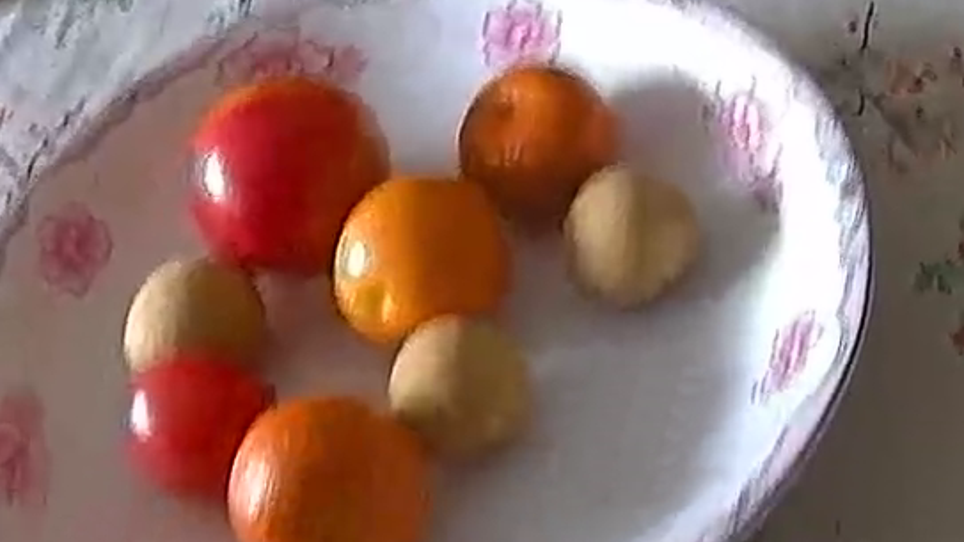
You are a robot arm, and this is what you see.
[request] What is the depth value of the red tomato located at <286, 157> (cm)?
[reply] 26.0 centimeters.
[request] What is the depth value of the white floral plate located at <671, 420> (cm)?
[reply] 23.6 centimeters.
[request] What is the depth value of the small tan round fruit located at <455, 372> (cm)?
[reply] 23.3 centimeters.
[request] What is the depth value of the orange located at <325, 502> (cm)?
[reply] 21.8 centimeters.
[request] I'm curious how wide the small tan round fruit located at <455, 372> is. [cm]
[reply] 2.6 centimeters.
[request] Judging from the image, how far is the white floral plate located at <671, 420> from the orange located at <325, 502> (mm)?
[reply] 65 millimeters.
